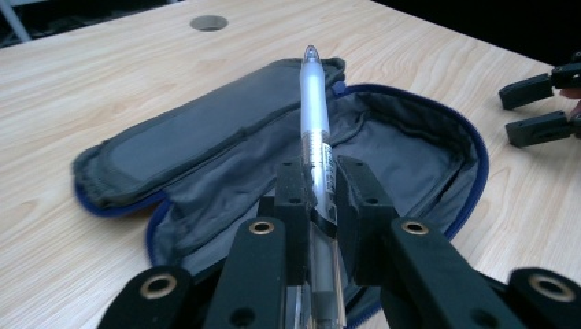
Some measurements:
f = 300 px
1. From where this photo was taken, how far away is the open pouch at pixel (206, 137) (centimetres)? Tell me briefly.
The distance between the lens and the open pouch at pixel (206, 137) is 20.2 cm.
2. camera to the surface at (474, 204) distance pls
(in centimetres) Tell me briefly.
The camera sees the surface at (474, 204) at a depth of 16.1 cm.
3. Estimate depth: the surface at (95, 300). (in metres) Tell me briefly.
Relative to the camera, the surface at (95, 300) sits at a depth of 0.162 m.
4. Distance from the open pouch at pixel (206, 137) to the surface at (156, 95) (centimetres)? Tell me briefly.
The surface at (156, 95) and the open pouch at pixel (206, 137) are 12.4 cm apart.
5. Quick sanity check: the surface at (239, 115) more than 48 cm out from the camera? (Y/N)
N.
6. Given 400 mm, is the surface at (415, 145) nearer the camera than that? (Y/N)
Y.
